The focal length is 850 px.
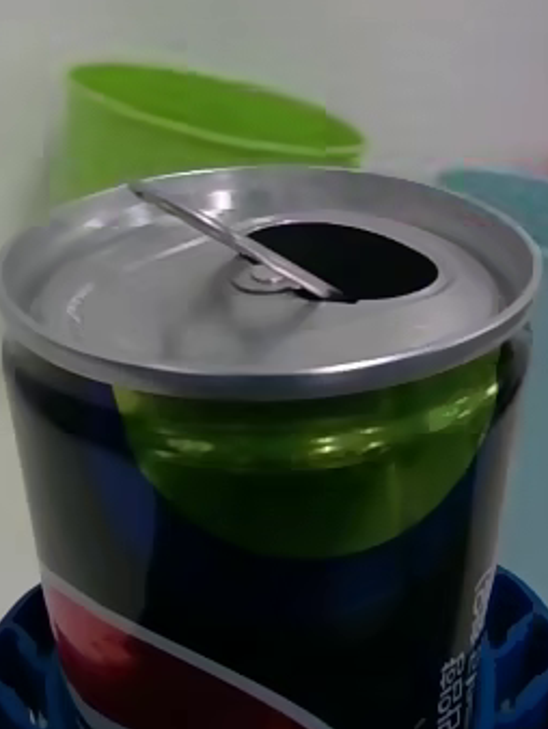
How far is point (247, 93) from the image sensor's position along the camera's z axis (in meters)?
0.53

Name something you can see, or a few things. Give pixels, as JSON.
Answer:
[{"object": "can", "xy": [281, 512]}]

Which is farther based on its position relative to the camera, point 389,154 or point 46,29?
point 389,154

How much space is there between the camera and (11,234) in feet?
1.75

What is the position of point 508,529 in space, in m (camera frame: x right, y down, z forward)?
(0.107, 0.075, 0.392)

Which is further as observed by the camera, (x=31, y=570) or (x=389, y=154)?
(x=389, y=154)

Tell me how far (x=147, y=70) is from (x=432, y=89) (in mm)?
196

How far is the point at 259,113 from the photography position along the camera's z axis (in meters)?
0.53

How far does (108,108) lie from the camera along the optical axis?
0.39 m

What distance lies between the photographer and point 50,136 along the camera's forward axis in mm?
512

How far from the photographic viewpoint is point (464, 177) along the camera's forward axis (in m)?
0.45

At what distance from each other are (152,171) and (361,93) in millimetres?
216

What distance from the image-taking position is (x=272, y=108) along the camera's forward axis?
0.53 metres

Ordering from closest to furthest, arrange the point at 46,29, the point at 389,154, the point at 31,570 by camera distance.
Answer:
the point at 31,570, the point at 46,29, the point at 389,154

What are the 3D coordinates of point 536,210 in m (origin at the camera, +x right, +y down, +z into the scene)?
(0.149, -0.088, 0.475)

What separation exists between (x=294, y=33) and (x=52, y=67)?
151mm

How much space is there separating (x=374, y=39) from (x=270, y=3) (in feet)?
0.24

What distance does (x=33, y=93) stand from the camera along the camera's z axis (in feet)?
1.63
